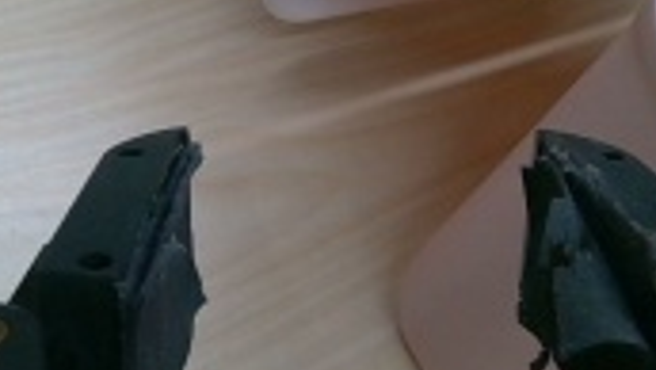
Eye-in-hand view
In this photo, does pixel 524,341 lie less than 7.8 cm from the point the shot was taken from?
Nope.
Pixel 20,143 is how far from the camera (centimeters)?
22.9 cm.
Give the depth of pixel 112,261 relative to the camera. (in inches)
3.0 in.
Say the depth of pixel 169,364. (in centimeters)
8.7 cm.
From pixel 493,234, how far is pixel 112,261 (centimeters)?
13.1 cm.
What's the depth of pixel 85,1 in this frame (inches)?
10.3 in.
